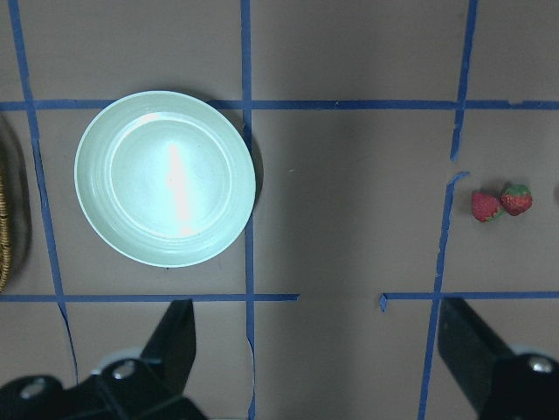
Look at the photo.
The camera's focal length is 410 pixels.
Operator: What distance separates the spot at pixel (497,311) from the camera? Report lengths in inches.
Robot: Its depth is about 21.0 in.
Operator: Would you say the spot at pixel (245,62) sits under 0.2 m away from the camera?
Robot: Nope
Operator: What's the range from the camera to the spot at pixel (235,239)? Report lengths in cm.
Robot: About 49.6 cm.
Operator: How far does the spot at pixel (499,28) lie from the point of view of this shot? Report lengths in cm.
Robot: 43.6 cm.
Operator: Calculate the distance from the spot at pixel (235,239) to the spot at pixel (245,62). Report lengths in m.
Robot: Estimated: 0.203 m.
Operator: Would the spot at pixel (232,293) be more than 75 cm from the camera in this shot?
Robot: Nope
